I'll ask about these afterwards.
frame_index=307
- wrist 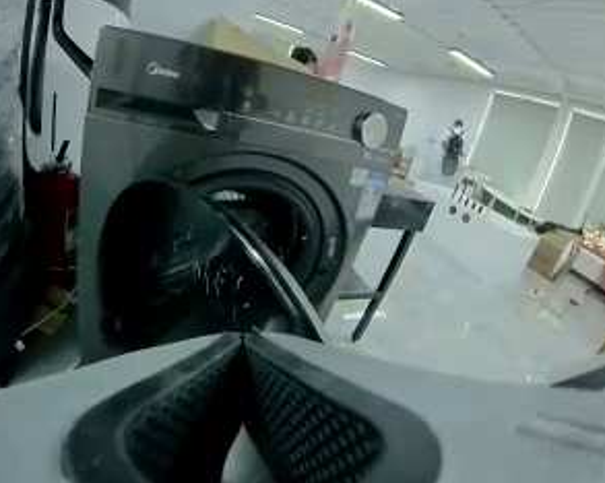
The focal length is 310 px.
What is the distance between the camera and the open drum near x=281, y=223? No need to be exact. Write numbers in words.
six hundred fifty-two millimetres
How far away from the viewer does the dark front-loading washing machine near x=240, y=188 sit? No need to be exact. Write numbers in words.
five hundred thirty-seven millimetres
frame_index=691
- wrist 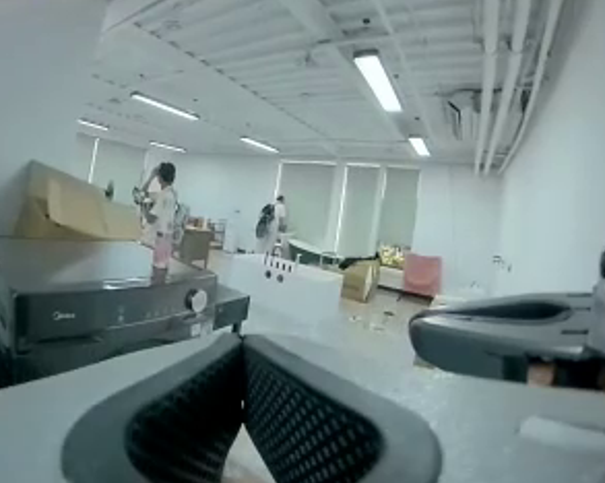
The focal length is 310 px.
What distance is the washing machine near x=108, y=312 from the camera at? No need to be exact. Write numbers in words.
six hundred thirty-four millimetres
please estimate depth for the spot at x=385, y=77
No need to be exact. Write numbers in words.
two thousand three hundred thirteen millimetres
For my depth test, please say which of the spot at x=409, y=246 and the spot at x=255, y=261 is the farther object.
the spot at x=409, y=246
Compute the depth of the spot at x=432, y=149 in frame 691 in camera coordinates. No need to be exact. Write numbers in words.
four thousand nine hundred forty-five millimetres
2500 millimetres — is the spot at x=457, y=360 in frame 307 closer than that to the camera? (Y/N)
Y
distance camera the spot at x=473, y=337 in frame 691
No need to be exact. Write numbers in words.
one hundred fifty-five millimetres
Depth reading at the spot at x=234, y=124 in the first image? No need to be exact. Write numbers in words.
four hundred fifty-six millimetres
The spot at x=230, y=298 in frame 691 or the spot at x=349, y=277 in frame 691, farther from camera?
the spot at x=349, y=277 in frame 691
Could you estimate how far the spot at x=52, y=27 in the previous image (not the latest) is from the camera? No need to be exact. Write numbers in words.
seven hundred forty-one millimetres
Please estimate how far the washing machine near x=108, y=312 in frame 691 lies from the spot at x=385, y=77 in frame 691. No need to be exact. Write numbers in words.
two thousand five hundred eleven millimetres
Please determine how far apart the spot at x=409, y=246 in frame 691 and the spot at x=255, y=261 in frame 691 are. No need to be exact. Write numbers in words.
two thousand seven hundred four millimetres
